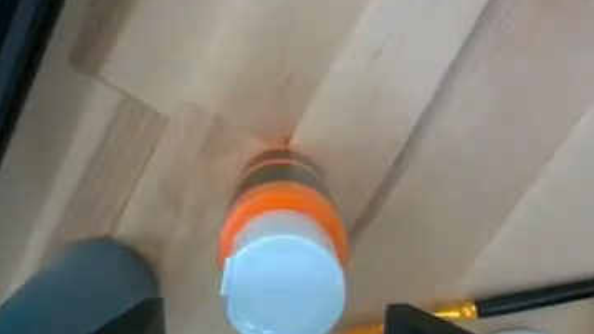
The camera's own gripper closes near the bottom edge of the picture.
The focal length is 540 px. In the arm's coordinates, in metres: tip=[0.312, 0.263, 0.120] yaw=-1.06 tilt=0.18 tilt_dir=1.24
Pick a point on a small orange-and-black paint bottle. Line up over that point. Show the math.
Small orange-and-black paint bottle: at (278, 258)
Where the gripper would land: (278, 312)
Offset right in the image ≈ 0.000 m
Offset up in the image ≈ 0.012 m
Image right, in the arm's axes = (cos(yaw), sin(yaw)) = (cos(-1.06), sin(-1.06)) = (0.489, -0.872)
Image up, in the arm's axes = (-sin(yaw), cos(yaw)) = (0.872, 0.489)
Move = offset right × image right + offset up × image up = 0.000 × (0.489, -0.872) + 0.012 × (0.872, 0.489) = (0.010, 0.006) m
New position = tip + move = (0.312, 0.263) + (0.010, 0.006) = (0.322, 0.269) m
Length of the move = √(0.010² + 0.006²) = 0.012 m
Lined up to begin with (within 0.02 m)? 0.012 < 0.02, so yes
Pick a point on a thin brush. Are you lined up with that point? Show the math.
Thin brush: at (571, 286)
Where the gripper would land: (278, 312)
Offset right in the image ≈ 0.112 m
Offset up in the image ≈ -0.026 m (as if seen from straight overhead; perspective puts the point's pixel above the landing spot)
Image right, in the arm's axes = (cos(yaw), sin(yaw)) = (cos(-1.06), sin(-1.06)) = (0.489, -0.872)
Image up, in the arm's axes = (-sin(yaw), cos(yaw)) = (0.872, 0.489)
Move = offset right × image right + offset up × image up = 0.112 × (0.489, -0.872) + (-0.026) × (0.872, 0.489) = (0.032, -0.110) m
New position = tip + move = (0.312, 0.263) + (0.032, -0.110) = (0.344, 0.153) m
Length of the move = √(0.032² + (-0.110)²) = 0.115 m
Lined up (within 0.02 m)? 0.115 ≥ 0.02, so no
